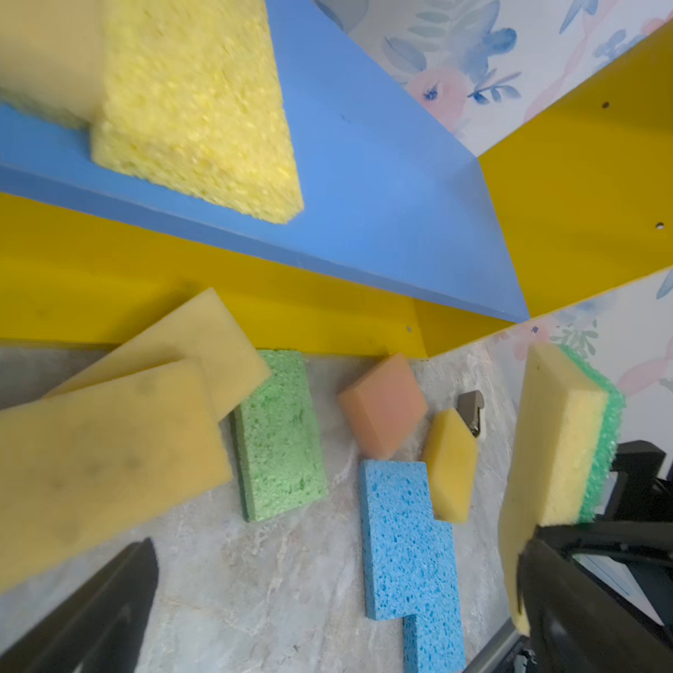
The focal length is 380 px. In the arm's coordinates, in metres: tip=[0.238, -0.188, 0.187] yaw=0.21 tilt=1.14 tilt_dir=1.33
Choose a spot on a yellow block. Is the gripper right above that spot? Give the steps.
Yellow block: at (51, 473)
Where the gripper would land: (109, 567)
Gap right in the picture: about -0.043 m
Gap up in the picture: about 0.036 m
Picture right, in the arm's axes = (cos(yaw), sin(yaw)) = (cos(0.21), sin(0.21)) = (0.978, 0.208)
Picture up, in the arm's axes = (-sin(yaw), cos(yaw)) = (-0.208, 0.978)
Move = gap right * picture right + gap up * picture up = -0.043 * (0.978, 0.208) + 0.036 * (-0.208, 0.978) = (-0.050, 0.026) m
Goal = tip + move = (0.238, -0.188) + (-0.050, 0.026) = (0.188, -0.162) m
Distance to move = sqrt((-0.050)^2 + 0.026^2) = 0.056 m
Lined up (within 0.02 m)? 0.056 >= 0.02, so no
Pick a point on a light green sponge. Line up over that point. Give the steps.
Light green sponge: at (279, 452)
Where the gripper would land: (109, 567)
Gap right in the picture: about 0.093 m
Gap up in the picture: about 0.070 m
Picture right, in the arm's axes = (cos(yaw), sin(yaw)) = (cos(0.21), sin(0.21)) = (0.978, 0.208)
Picture up, in the arm's axes = (-sin(yaw), cos(yaw)) = (-0.208, 0.978)
Move = gap right * picture right + gap up * picture up = 0.093 * (0.978, 0.208) + 0.070 * (-0.208, 0.978) = (0.076, 0.088) m
Goal = tip + move = (0.238, -0.188) + (0.076, 0.088) = (0.314, -0.100) m
Distance to move = sqrt(0.076^2 + 0.088^2) = 0.116 m
Already lined up (within 0.02 m)? 0.116 >= 0.02, so no
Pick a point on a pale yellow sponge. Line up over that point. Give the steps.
Pale yellow sponge: at (189, 127)
Where the gripper would land: (109, 567)
Gap right in the picture: about -0.053 m (measured parallel to the ground, though from here the point appears right of the landing spot)
Gap up in the picture: about 0.125 m
Picture right, in the arm's axes = (cos(yaw), sin(yaw)) = (cos(0.21), sin(0.21)) = (0.978, 0.208)
Picture up, in the arm's axes = (-sin(yaw), cos(yaw)) = (-0.208, 0.978)
Move = gap right * picture right + gap up * picture up = -0.053 * (0.978, 0.208) + 0.125 * (-0.208, 0.978) = (-0.078, 0.111) m
Goal = tip + move = (0.238, -0.188) + (-0.078, 0.111) = (0.160, -0.077) m
Distance to move = sqrt((-0.078)^2 + 0.111^2) = 0.136 m
Already lined up (within 0.02 m)? 0.136 >= 0.02, so no
